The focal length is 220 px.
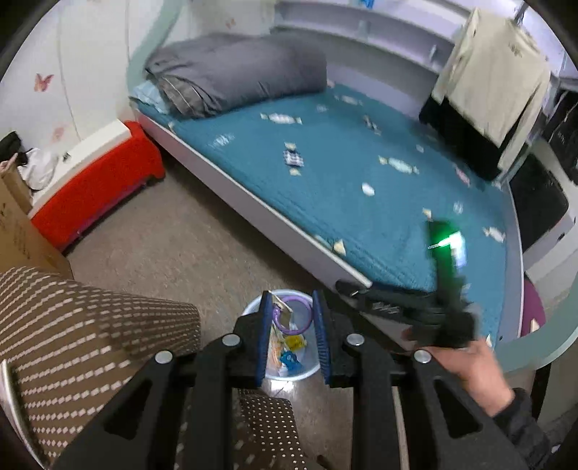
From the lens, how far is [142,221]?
0.950 meters

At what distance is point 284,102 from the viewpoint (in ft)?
3.026

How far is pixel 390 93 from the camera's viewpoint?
1091mm

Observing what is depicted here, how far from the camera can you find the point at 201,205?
1.043 metres

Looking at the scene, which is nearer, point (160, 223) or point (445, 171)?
point (445, 171)

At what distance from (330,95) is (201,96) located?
2.519ft

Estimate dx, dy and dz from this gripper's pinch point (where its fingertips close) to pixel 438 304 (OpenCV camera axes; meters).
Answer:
(0.147, 0.028, 0.049)

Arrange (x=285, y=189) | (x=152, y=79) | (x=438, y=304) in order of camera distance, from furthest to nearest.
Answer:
1. (x=152, y=79)
2. (x=285, y=189)
3. (x=438, y=304)

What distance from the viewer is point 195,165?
0.728 m

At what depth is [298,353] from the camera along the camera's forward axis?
712 mm

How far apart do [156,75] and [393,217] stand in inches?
47.03

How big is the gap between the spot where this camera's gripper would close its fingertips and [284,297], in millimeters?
486

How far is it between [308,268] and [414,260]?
0.943 feet

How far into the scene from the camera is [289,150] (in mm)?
684

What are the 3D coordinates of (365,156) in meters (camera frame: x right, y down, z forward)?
(0.270, -0.306, 0.728)

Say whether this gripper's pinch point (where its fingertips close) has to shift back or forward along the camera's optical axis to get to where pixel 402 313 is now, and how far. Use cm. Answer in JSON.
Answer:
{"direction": "forward", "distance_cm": 6.1}

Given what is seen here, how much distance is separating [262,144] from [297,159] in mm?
138

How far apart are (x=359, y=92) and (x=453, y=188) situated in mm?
953

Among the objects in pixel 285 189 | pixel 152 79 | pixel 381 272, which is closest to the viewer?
pixel 381 272

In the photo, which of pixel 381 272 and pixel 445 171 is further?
pixel 445 171

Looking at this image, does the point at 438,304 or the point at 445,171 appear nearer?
the point at 438,304

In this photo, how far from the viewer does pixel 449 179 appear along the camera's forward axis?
764mm

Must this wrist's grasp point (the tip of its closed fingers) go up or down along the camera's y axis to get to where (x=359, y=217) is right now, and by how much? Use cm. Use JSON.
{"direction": "up", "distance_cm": 9.5}

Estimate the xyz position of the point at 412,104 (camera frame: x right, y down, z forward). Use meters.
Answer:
(0.761, -0.851, 1.038)

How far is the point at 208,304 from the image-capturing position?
79.7cm

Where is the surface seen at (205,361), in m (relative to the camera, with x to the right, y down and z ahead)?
(-0.028, 0.040, 0.062)

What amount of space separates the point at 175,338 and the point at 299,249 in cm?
40.6
